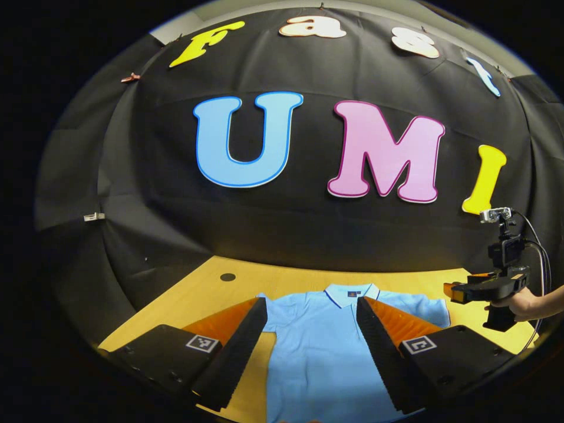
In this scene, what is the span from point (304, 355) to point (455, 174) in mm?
686

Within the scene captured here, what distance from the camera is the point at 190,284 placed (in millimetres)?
513

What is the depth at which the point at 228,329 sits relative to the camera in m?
0.093

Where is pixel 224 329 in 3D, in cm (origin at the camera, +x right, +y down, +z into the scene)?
(-4.0, 8.2, 9.2)

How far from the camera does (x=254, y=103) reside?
1.494 ft

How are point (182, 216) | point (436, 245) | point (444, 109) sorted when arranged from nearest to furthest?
point (444, 109), point (436, 245), point (182, 216)

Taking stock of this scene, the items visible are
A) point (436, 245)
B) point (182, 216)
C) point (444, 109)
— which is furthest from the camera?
point (182, 216)

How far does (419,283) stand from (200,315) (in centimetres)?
66.5

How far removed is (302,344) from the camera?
29.2 centimetres

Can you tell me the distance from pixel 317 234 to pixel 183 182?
48.4 centimetres

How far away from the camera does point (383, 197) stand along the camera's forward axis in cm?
46.9

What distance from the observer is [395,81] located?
358mm

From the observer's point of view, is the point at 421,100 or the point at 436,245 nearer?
the point at 421,100

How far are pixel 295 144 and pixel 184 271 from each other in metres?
0.708

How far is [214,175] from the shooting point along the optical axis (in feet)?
1.776

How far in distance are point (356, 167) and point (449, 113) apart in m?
0.409

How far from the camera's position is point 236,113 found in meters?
0.473

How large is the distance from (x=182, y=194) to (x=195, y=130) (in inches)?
9.71

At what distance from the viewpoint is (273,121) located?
0.462 meters

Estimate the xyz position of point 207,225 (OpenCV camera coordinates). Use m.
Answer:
(-0.266, 0.055, 0.628)

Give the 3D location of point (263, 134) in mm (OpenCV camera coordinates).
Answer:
(-59, -240, 478)

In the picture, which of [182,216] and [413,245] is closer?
[413,245]

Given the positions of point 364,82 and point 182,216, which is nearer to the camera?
point 364,82
